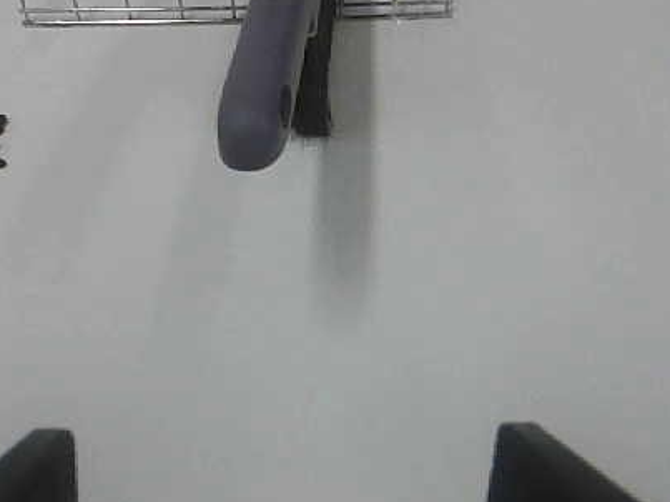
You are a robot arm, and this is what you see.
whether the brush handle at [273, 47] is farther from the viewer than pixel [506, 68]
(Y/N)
N.
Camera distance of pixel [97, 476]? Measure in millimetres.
Approximately 357 mm.
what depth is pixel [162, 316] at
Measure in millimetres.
About 413 mm from the camera.
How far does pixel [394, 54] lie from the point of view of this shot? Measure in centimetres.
It's 54.8 cm away.
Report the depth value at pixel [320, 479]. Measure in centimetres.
Close to 35.6 cm.
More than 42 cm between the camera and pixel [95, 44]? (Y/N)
Y.
